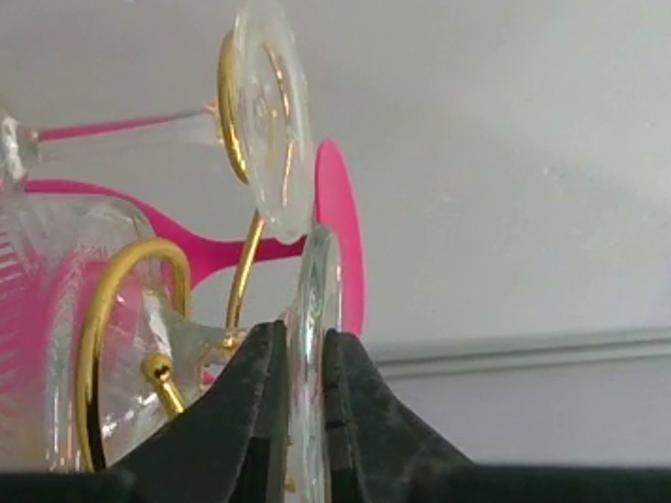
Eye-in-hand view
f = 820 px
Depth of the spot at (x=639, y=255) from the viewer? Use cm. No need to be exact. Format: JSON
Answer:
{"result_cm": 79}
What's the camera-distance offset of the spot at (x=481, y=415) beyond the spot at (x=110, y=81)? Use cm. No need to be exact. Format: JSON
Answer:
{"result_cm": 53}
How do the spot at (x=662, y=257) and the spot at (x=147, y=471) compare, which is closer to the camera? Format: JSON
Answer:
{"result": "spot at (x=147, y=471)"}
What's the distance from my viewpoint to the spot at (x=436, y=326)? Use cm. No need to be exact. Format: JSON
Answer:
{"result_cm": 96}
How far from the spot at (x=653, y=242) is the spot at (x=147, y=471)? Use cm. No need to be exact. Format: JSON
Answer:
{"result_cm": 75}
